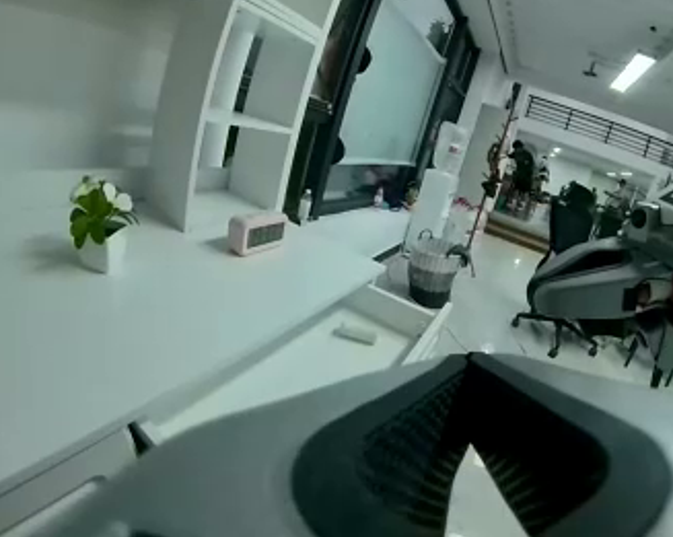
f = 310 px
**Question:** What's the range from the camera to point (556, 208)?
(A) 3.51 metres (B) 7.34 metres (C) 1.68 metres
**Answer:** (C) 1.68 metres

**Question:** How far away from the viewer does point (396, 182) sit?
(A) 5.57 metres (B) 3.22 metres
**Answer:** (B) 3.22 metres

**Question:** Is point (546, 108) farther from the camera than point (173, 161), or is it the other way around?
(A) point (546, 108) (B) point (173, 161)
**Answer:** (A) point (546, 108)

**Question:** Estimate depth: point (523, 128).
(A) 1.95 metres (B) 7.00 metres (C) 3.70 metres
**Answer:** (C) 3.70 metres

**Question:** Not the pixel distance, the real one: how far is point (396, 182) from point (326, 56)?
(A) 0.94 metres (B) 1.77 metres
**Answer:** (B) 1.77 metres

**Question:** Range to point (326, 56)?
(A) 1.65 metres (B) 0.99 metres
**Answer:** (A) 1.65 metres

